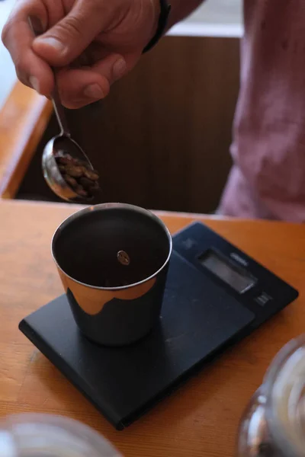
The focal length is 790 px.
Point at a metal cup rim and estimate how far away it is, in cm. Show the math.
Location: (109, 207)
Endpoints: (52, 238), (171, 242)
Apparent size = √((171 - 52)² + (242 - 238)²) = 119 px
Actual size ≈ 8.4 cm
Depth = focal length × actual size / apparent size = 790 × 8.4 / 119 = 55.8 cm
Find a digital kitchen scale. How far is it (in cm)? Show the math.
Location: (179, 334)
Endpoints: (69, 380), (271, 273)
Apparent size = √((271 - 69)² + (380 - 273)²) = 229 px
Actual size ≈ 16.6 cm
Depth = focal length × actual size / apparent size = 790 × 16.6 / 229 = 57.3 cm
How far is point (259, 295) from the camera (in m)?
0.608
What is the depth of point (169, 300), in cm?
59.4
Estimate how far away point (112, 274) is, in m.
0.595
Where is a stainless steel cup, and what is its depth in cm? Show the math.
Location: (113, 270)
Endpoints: (107, 203), (120, 345)
Apparent size = √((120 - 107)² + (345 - 203)²) = 143 px
Actual size ≈ 10.1 cm
Depth = focal length × actual size / apparent size = 790 × 10.1 / 143 = 55.8 cm
